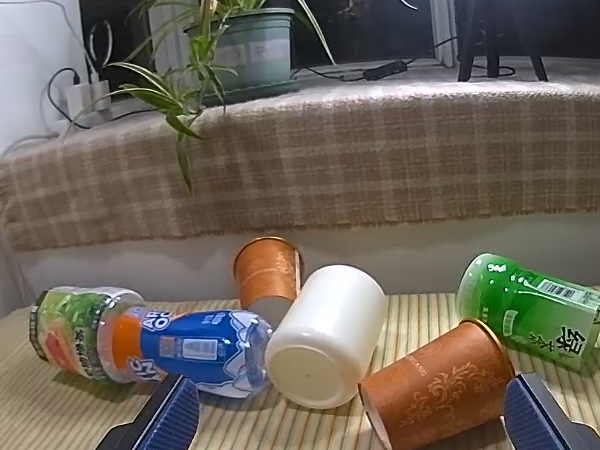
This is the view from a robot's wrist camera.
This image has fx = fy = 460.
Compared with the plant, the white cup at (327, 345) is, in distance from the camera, closer.
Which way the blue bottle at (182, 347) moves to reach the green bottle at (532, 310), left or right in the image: right.
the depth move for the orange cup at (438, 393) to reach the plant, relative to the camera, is farther
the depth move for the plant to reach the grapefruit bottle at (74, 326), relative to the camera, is closer
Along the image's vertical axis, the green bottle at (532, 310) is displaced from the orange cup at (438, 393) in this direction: up.
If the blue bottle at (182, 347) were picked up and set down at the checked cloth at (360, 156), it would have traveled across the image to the right.
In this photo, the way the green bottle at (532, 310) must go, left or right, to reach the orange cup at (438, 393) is left.
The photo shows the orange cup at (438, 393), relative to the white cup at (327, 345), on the right.
